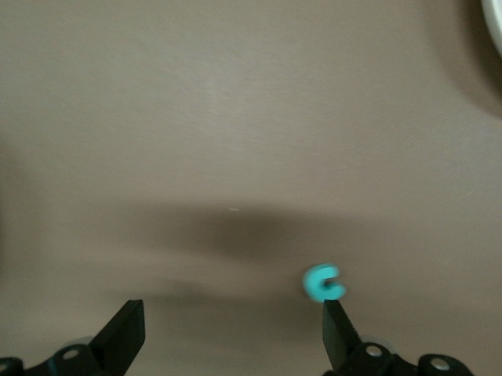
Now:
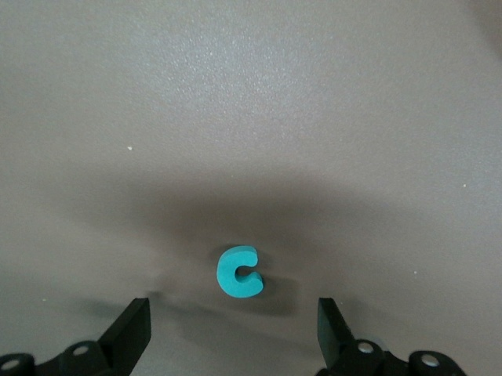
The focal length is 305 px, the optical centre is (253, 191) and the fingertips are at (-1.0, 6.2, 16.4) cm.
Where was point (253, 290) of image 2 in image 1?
[334, 296]
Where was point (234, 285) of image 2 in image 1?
[319, 291]
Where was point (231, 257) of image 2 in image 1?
[318, 272]
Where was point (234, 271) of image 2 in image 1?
[320, 282]
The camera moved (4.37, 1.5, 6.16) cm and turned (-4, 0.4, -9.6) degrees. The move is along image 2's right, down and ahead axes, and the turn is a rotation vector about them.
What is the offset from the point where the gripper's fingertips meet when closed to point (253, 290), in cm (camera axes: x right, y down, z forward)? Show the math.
Same point in image 1: (334, 296)
Lens distortion: small
Corrected for the turn = (334, 296) rotated by (4, -0.4, 9.6) degrees = (314, 284)
Disparity in x = 314 - 253 = 61 px
Pixels from centre = 314 - 253 = 61 px
Depth = (focal length × move right - pixels from centre × move ahead) / disparity = (305 × 4.37 - 61 × 6.16) / 61 = (1332.85 - 375.76) / 61 = 957.09 / 61 = 15.7 cm
Right of the camera = (x - centre x) × depth / focal length = (253 - 253) × 15.7 / 305 = 0.0 cm
Down from the camera = (y - centre y) × depth / focal length = (290 - 191) × 15.7 / 305 = 5.1 cm
From the fingertips = (right, down, depth) - fingertips = (0.0, 5.1, 15.7) - (-1.0, 6.2, 16.4) = (1.0, -1.1, -0.7) cm
If I closed now, would that point be between the fingertips? maybe
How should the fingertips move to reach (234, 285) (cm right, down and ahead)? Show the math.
Same point in image 1: (319, 291)
Lens distortion: small
Corrected for the turn = (319, 291) rotated by (4, -0.4, 9.6) degrees = (300, 277)
Disparity in x = 300 - 234 = 66 px
Pixels from centre = 300 - 253 = 47 px
Depth = (focal length × move right - pixels from centre × move ahead) / disparity = (305 × 4.37 - 47 × 6.16) / 66 = (1332.85 - 289.52) / 66 = 1043.33 / 66 = 15.8 cm
Right of the camera = (x - centre x) × depth / focal length = (234 - 253) × 15.8 / 305 = -1.0 cm
Down from the camera = (y - centre y) × depth / focal length = (285 - 191) × 15.8 / 305 = 4.9 cm
From the fingertips = (right, down, depth) - fingertips = (-1.0, 4.9, 15.8) - (-1.0, 6.2, 16.4) = (0.0, -1.3, -0.6) cm
If I closed now, would that point be between the fingertips? maybe
